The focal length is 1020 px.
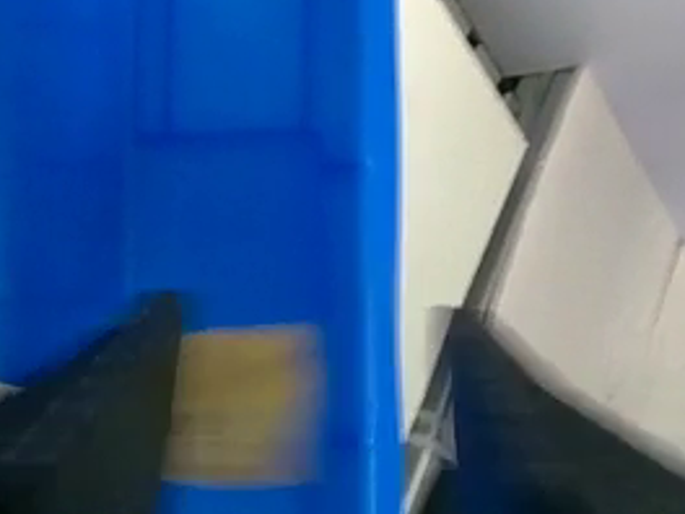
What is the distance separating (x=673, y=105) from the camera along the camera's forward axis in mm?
459

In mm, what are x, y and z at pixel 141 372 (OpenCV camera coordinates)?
(-25, 14, 128)

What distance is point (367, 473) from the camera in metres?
0.22

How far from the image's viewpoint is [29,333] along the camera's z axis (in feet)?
0.80

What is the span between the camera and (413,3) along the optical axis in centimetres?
37.2

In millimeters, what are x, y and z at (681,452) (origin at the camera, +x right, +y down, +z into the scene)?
(179, 103, 542)

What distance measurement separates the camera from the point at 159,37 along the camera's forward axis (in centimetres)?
25.9

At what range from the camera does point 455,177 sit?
0.39m

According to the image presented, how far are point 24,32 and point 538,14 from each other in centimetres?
26.3

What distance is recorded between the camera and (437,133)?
38.1cm

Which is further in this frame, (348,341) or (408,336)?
(408,336)

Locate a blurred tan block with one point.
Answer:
[247, 401]

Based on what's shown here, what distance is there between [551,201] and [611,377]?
0.316 feet

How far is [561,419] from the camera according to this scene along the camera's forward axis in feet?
0.32

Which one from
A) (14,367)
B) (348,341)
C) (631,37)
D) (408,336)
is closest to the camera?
(348,341)

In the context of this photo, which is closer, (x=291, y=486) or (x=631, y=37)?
(x=291, y=486)

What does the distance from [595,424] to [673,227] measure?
45.5 cm

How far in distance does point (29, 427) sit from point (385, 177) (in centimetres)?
13.8
